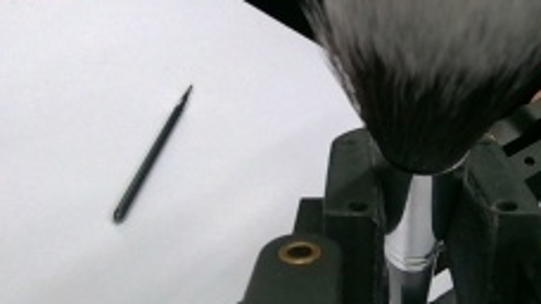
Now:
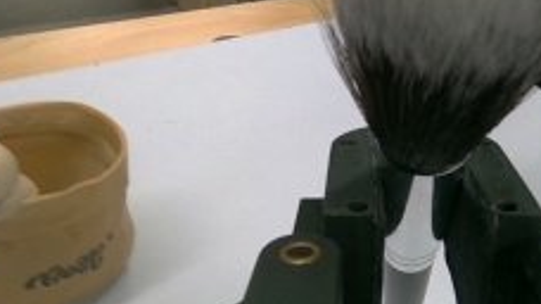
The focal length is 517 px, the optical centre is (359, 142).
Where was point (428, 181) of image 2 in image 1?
moved
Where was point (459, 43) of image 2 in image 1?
moved
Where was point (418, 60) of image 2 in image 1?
moved
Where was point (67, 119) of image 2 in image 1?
out of view
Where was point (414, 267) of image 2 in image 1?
moved
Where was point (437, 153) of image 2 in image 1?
on the gripper
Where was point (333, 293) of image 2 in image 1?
on the gripper
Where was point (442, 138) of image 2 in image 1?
on the gripper
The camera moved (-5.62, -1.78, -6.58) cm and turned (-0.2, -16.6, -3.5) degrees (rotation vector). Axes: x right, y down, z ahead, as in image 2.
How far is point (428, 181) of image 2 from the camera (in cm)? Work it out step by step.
Same point in image 1: it moved, so can't triangulate
Depth ≈ 8.7 cm
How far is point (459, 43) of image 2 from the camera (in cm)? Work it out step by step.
Same point in image 1: it moved, so can't triangulate
Depth ≈ 6.7 cm
